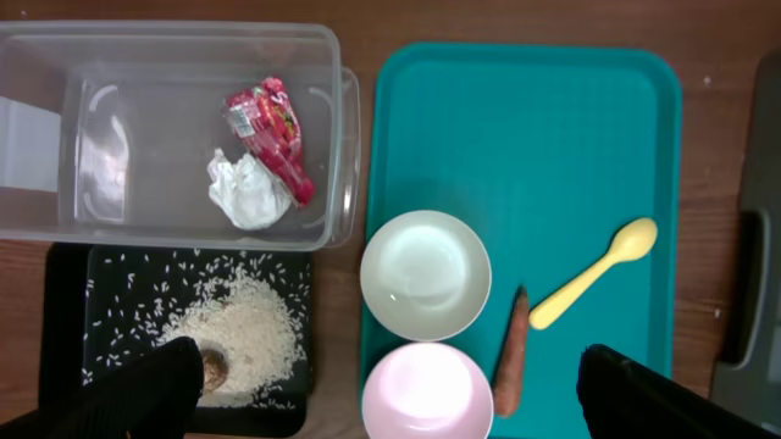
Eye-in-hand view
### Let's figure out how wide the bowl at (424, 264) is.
~127 mm.

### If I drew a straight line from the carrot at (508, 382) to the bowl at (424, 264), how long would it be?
~140 mm.

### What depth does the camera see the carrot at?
~383 mm.

